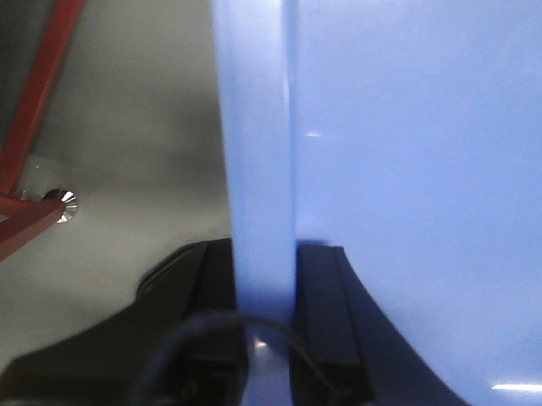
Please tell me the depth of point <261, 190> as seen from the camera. Roughly 8.5 centimeters.
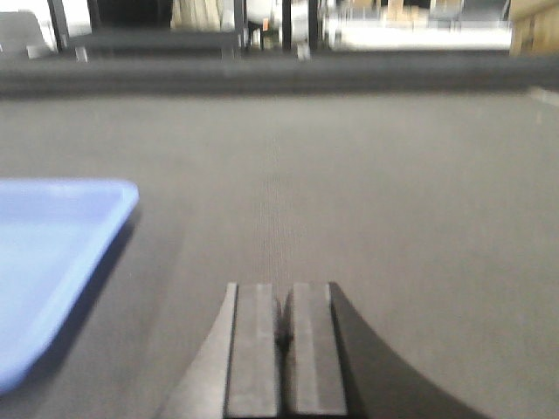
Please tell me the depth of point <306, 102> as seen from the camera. Roughly 87.2 centimeters.
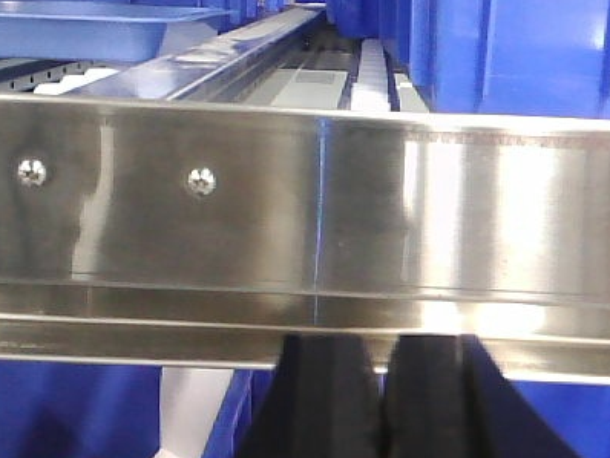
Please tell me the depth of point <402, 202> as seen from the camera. Roughly 25.3 centimeters.
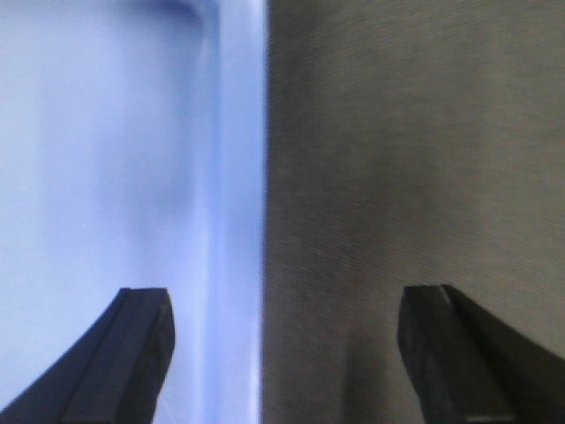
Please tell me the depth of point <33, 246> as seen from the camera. Roughly 18.9 centimeters.
